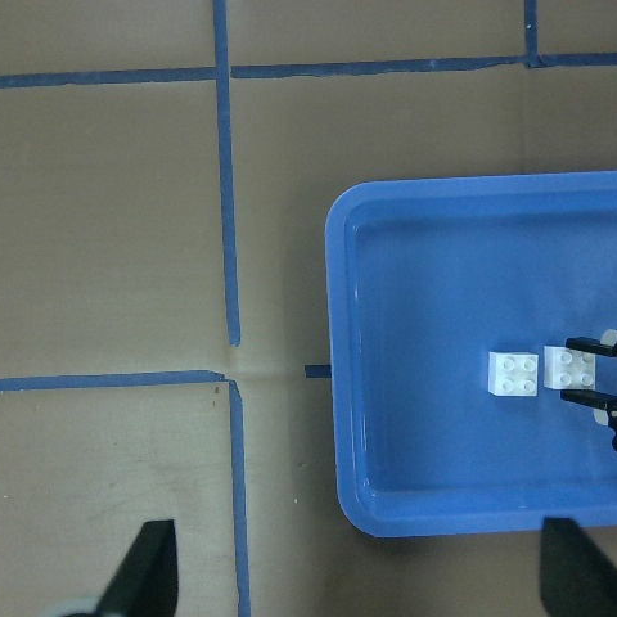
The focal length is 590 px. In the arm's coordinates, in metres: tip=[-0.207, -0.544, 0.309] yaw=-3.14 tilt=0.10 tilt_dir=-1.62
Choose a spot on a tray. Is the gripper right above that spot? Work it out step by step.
Tray: pixel (450, 270)
Where the gripper would land: (330, 385)
Offset right in the image ≈ 0.097 m
Offset up in the image ≈ 0.087 m
Image right, in the arm's axes = (cos(yaw), sin(yaw)) = (cos(-3.14), sin(-3.14)) = (-1.000, -0.002)
Image up, in the arm's axes = (-sin(yaw), cos(yaw)) = (0.002, -1.000)
Move = offset right × image right + offset up × image up = 0.097 × (-1.000, -0.002) + 0.087 × (0.002, -1.000) = (-0.097, -0.087) m
Target = tip + move = (-0.207, -0.544) + (-0.097, -0.087) = (-0.304, -0.631) m
Distance to move = √((-0.097)² + (-0.087)²) = 0.130 m
Lined up (within 0.02 m)? 0.130 ≥ 0.02, so no
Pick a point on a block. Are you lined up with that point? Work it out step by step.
Block: pixel (513, 369)
Where the gripper would land: (330, 385)
Offset right in the image ≈ 0.140 m
Offset up in the image ≈ 0.010 m
Image right, in the arm's axes = (cos(yaw), sin(yaw)) = (cos(-3.14), sin(-3.14)) = (-1.000, -0.002)
Image up, in the arm's axes = (-sin(yaw), cos(yaw)) = (0.002, -1.000)
Move = offset right × image right + offset up × image up = 0.140 × (-1.000, -0.002) + 0.010 × (0.002, -1.000) = (-0.140, -0.010) m
Target = tip + move = (-0.207, -0.544) + (-0.140, -0.010) = (-0.347, -0.554) m
Distance to move = √((-0.140)² + (-0.010)²) = 0.140 m
Lined up (within 0.02 m)? 0.140 ≥ 0.02, so no
